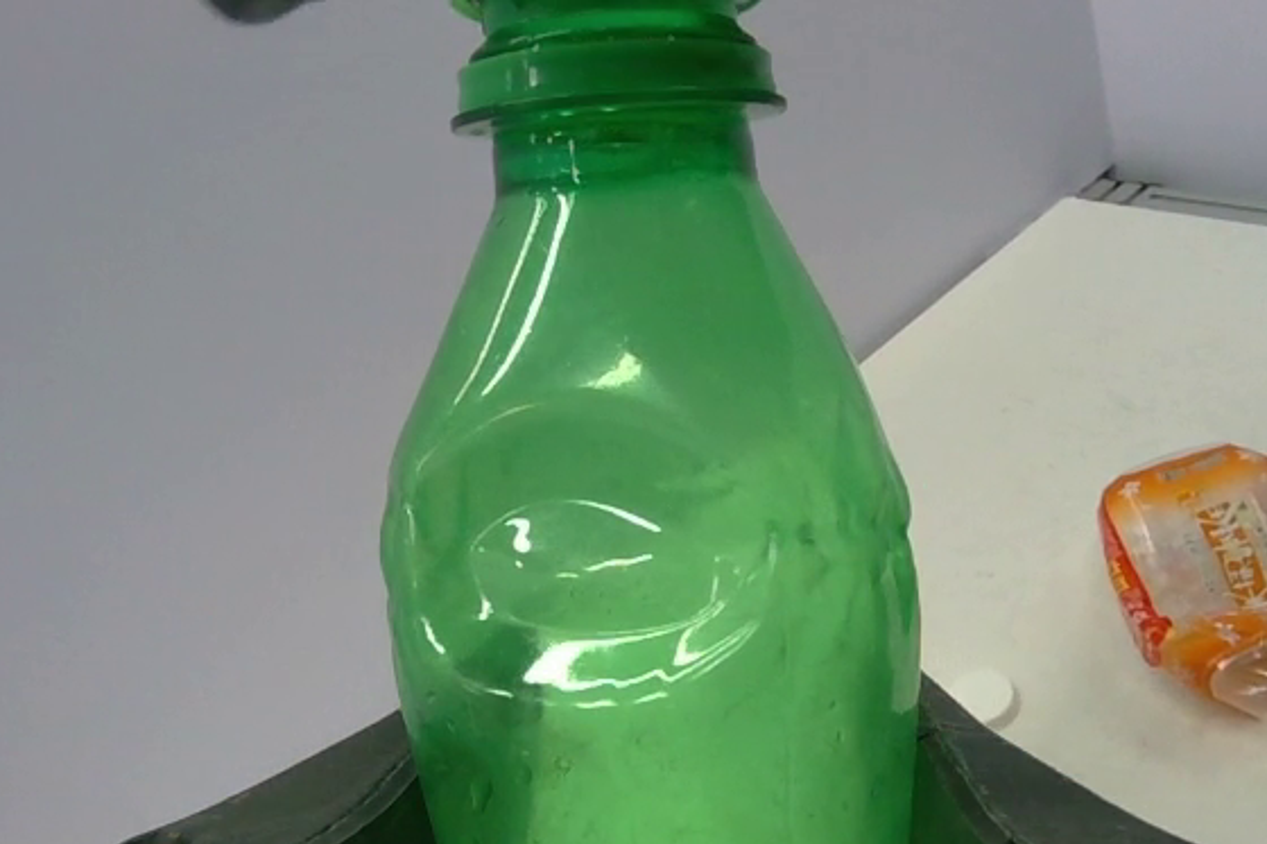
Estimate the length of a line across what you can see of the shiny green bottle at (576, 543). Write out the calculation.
Real span: about 4.9 cm
Opposite edges: (381, 543), (908, 543)
Span in pixels = 908 - 381 = 527 px
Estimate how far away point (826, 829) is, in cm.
8.0
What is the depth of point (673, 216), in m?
0.084
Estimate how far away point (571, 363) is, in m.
0.082
